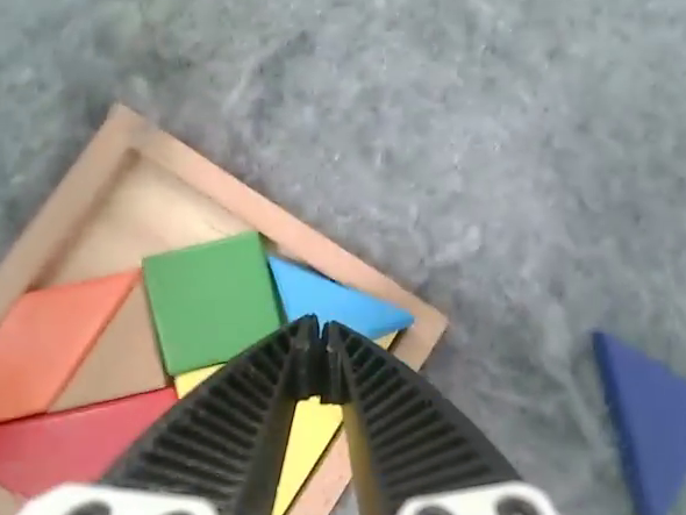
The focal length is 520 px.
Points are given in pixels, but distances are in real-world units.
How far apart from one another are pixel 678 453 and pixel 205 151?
0.182m

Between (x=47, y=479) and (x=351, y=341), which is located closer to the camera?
(x=351, y=341)

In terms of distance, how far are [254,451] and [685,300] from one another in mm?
161

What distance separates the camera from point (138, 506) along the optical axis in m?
0.072

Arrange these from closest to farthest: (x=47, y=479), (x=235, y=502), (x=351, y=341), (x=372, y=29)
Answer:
(x=235, y=502), (x=351, y=341), (x=47, y=479), (x=372, y=29)

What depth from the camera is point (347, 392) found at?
4.22 inches

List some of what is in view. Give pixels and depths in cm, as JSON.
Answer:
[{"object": "tray", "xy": [273, 217], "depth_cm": 16.5}, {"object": "dark blue triangle", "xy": [651, 417], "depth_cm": 16.8}, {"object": "green square", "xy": [211, 300], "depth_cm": 15.9}, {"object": "light blue triangle", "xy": [343, 300], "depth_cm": 16.0}]

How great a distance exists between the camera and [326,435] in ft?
0.527

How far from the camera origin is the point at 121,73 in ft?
0.560

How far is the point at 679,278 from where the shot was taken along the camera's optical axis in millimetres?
178

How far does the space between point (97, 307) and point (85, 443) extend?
39 millimetres

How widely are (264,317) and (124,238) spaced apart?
0.051 m

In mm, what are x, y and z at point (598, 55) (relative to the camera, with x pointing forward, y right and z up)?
(180, 89, 71)

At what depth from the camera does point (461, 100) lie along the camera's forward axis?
177mm

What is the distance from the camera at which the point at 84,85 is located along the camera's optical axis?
17.0 centimetres

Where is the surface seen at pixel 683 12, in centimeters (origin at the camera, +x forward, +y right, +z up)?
(18.2, 12.2, 8.8)

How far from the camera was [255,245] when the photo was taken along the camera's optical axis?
0.160 meters
